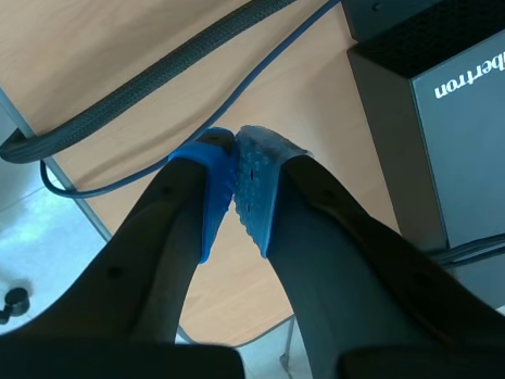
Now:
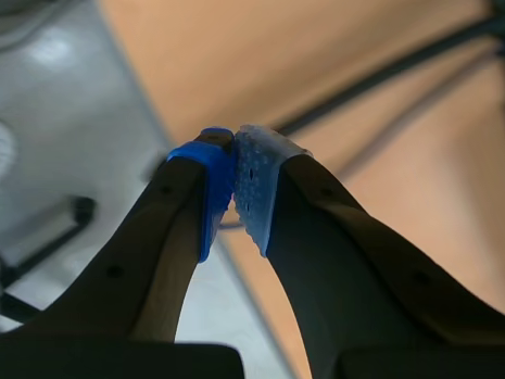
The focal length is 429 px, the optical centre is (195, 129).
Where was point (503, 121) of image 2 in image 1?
[345, 65]
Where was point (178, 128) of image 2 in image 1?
[26, 96]
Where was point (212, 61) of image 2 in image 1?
[51, 17]
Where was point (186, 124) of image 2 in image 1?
[31, 88]
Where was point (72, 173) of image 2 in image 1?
out of view
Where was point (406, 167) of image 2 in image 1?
[262, 116]
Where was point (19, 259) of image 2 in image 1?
out of view
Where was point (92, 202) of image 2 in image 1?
out of view
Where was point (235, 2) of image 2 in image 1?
out of view
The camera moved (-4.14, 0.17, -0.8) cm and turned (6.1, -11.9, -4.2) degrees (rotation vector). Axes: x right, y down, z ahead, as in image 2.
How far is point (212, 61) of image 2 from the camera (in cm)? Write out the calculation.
In image 1: (51, 17)
Lens distortion: small
Corrected for the turn = (51, 17) rotated by (-6.1, 11.9, 4.2) degrees = (153, 62)
Shift in x = 153 − 212 = -59 px
Pixels from centre = 153 − 195 = -42 px
Depth = (focal length × move right − pixels from centre × move ahead) ÷ shift = (429 × (-4.14) − (-42) × (-0.8)) ÷ (-59) = (-1776.06 − 33.6) ÷ (-59) = -1809.66 ÷ (-59) = 30.7 cm
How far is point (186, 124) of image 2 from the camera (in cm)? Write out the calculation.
In image 1: (31, 88)
Lens distortion: small
Corrected for the turn = (31, 88) rotated by (-6.1, 11.9, 4.2) degrees = (129, 127)
Shift in x = 129 − 186 = -57 px
Pixels from centre = 129 − 195 = -66 px
Depth = (focal length × move right − pixels from centre × move ahead) ÷ shift = (429 × (-4.14) − (-66) × (-0.8)) ÷ (-57) = (-1776.06 − 52.8) ÷ (-57) = -1828.86 ÷ (-57) = 32.1 cm
